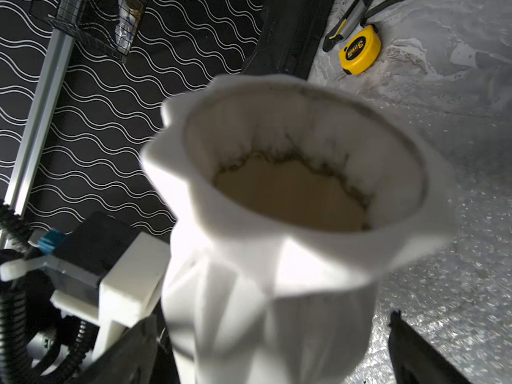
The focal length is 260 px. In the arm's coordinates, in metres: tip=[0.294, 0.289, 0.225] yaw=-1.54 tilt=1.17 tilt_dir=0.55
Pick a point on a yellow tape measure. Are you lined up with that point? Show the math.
Yellow tape measure: pixel (360, 49)
Going straight down, the gripper lands at: (464, 334)
Error right in the picture ≈ -0.025 m
Error up in the picture ≈ 0.341 m
Picture right, in the arm's axes = (cos(yaw), sin(yaw)) = (cos(-1.54), sin(-1.54)) = (0.031, -1.000)
Picture up, in the arm's axes = (-sin(yaw), cos(yaw)) = (1.000, 0.031)
Move = error right × picture right + error up × picture up = -0.025 × (0.031, -1.000) + 0.341 × (1.000, 0.031) = (0.340, 0.036) m
Target = tip + move = (0.294, 0.289) + (0.340, 0.036) = (0.634, 0.325) m
Distance to move = √(0.340² + 0.036²) = 0.342 m
Lined up (within 0.02 m)? 0.342 ≥ 0.02, so no
